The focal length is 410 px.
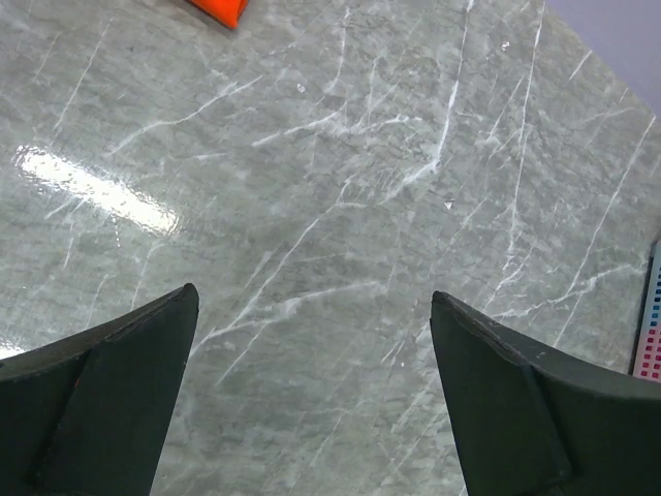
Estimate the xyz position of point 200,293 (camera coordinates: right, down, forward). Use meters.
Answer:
(-0.094, 0.032, 0.296)

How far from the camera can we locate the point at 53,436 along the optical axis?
73 mm

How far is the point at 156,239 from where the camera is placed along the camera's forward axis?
0.936 ft

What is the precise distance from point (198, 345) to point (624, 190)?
54.7 cm

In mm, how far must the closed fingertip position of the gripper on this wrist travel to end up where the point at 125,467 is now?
76

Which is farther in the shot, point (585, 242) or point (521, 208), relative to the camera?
point (585, 242)

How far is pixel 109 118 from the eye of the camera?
0.905 ft

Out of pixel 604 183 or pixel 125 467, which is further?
pixel 604 183

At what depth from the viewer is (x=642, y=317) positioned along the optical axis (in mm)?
516

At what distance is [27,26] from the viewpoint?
0.847 ft

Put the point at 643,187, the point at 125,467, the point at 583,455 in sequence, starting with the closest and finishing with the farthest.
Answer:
the point at 583,455 → the point at 125,467 → the point at 643,187

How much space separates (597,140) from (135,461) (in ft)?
1.914

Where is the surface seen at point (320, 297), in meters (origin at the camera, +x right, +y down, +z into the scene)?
(-0.007, 0.038, 0.335)

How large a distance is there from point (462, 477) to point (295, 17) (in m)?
0.448

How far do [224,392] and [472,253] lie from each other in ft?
0.872

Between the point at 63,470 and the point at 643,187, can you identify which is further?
the point at 643,187

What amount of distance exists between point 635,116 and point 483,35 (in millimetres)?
273

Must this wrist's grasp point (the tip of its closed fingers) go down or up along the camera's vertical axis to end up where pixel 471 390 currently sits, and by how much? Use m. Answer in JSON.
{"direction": "down", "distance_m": 0.019}

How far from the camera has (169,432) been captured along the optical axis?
28.4cm

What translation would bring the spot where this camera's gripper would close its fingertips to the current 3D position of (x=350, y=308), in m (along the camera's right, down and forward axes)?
(0.024, 0.032, 0.197)

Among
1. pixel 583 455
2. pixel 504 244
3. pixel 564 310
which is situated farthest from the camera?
pixel 564 310

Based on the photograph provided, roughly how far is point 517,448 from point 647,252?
595 mm

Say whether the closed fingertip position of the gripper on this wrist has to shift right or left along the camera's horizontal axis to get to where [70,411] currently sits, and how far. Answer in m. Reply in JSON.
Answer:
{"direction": "left", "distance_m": 0.044}

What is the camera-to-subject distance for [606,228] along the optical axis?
498mm

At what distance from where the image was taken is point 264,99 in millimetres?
322

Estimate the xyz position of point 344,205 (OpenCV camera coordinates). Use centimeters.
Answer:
(1.3, -3.9, 34.8)

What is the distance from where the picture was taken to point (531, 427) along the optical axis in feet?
0.246
